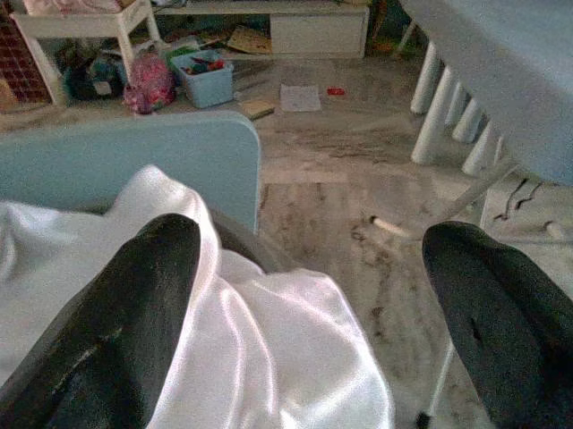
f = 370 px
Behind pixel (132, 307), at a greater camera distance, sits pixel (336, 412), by 4 in.
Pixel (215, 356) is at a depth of 7 in.
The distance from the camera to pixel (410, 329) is 34 in.
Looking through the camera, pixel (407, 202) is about 46 in away.
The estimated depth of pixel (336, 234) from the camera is 42 in.
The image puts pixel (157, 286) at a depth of 3 in.
